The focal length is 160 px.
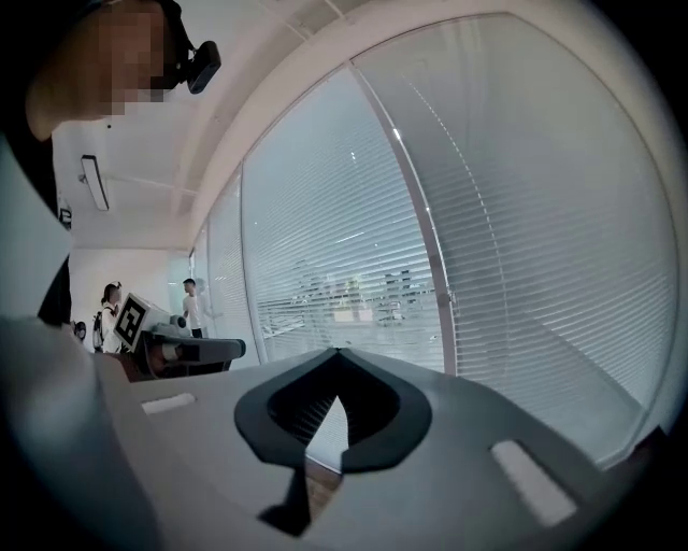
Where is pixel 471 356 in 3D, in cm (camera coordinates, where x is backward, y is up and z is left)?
(-37.1, -24.8, -37.0)

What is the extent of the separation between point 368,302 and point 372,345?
159 millimetres

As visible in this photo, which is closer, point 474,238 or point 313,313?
point 474,238

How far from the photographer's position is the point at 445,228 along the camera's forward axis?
1.352ft

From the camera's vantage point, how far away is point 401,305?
49.7cm

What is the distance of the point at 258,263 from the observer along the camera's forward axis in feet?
2.99

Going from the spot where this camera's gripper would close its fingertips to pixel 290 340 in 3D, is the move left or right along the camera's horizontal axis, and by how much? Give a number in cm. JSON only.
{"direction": "left", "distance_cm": 26.6}

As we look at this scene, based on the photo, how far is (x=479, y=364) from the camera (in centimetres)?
35.6

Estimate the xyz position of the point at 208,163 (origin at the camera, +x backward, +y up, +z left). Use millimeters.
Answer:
(-1859, 1748, 2187)

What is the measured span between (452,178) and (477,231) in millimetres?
175

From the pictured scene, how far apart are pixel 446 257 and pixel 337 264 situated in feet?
1.24

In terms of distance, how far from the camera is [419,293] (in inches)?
18.34

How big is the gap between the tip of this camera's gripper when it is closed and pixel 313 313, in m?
0.61

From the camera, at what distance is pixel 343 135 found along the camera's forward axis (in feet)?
1.91

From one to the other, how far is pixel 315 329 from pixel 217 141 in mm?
2840

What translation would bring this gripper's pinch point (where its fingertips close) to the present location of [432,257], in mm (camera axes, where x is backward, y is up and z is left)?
(-331, 94, -264)

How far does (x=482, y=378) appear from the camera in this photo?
0.35m

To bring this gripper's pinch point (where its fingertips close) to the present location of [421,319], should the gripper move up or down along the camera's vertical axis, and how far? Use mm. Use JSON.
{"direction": "down", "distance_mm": 92}

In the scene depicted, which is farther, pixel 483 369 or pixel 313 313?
pixel 313 313

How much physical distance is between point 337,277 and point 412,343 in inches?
14.01

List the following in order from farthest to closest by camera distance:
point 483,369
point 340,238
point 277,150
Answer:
1. point 277,150
2. point 340,238
3. point 483,369

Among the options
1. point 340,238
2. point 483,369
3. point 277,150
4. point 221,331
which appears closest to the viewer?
point 483,369

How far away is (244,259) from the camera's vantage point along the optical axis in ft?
3.28

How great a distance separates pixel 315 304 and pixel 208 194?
2260 mm

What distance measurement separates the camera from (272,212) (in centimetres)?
83.5

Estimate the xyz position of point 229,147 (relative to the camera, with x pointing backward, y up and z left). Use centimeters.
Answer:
(-131.6, 137.1, 126.8)
